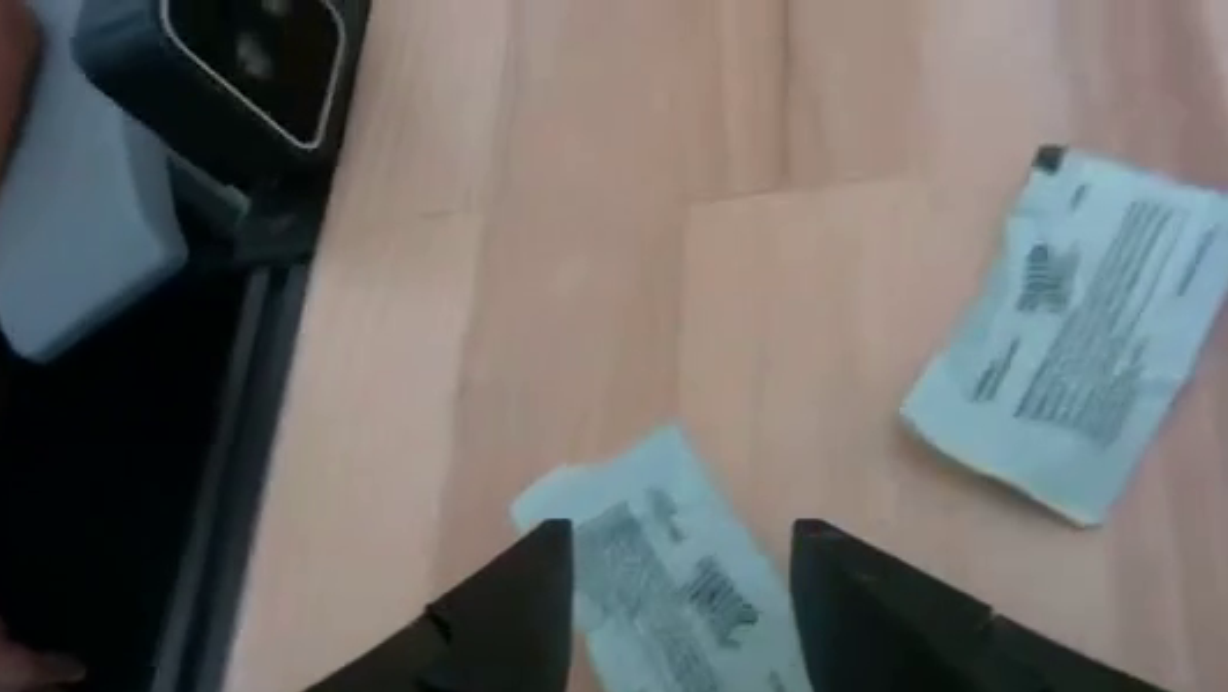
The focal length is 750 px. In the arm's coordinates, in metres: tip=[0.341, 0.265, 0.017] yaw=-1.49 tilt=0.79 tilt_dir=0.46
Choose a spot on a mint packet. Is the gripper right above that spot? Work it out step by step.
Mint packet: at (678, 589)
Spot straight below the gripper: (711, 569)
Error right in the picture ≈ -0.006 m
Error up in the picture ≈ -0.003 m
Picture right, in the arm's axes = (cos(yaw), sin(yaw)) = (cos(-1.49), sin(-1.49)) = (0.081, -0.997)
Picture up, in the arm's axes = (-sin(yaw), cos(yaw)) = (0.997, 0.081)
Move = error right × picture right + error up × picture up = -0.006 × (0.081, -0.997) + (-0.003) × (0.997, 0.081) = (-0.003, 0.006) m
Target = tip + move = (0.341, 0.265) + (-0.003, 0.006) = (0.338, 0.271) m
Distance to move = √((-0.003)² + 0.006²) = 0.007 m
Lined up (within 0.02 m)? 0.007 < 0.02, so yes
